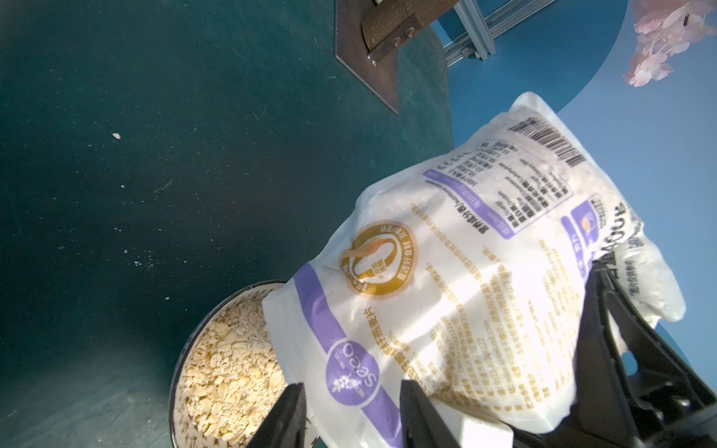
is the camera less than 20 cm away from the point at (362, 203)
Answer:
Yes
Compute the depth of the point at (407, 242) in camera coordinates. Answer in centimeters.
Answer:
12.1 cm
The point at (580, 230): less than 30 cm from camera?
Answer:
Yes
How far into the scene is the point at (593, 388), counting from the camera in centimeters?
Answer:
12.3 cm
